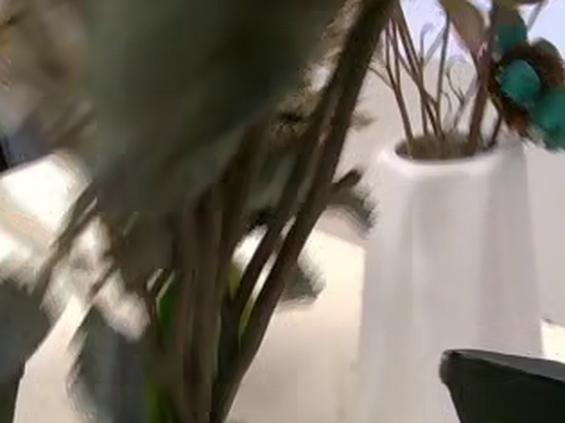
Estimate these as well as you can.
* **closer to camera (the surface at 386,164 vs the surface at 196,391):** the surface at 196,391
* **the surface at 425,144 distance from viewpoint:** 246 millimetres
* **camera depth of the surface at 189,325:** 131 millimetres
* **which farther the surface at 187,400 or the surface at 199,165:** the surface at 187,400
* **direct distance the surface at 196,391–the surface at 199,165:** 65 millimetres
* **the surface at 27,325 depth from viewpoint:** 98 millimetres
* **distance the surface at 425,144 to the surface at 27,325:** 173 millimetres
